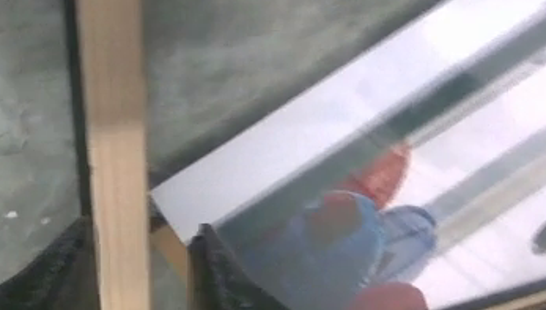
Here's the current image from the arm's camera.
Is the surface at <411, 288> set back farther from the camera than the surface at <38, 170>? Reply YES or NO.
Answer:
YES
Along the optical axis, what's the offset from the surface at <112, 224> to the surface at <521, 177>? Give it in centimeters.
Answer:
The surface at <521, 177> is farther by 10.0 cm.
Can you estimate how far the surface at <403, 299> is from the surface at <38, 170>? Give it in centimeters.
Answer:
17.3 cm or so.
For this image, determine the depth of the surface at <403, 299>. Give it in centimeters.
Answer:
I'd estimate 30.2 cm.
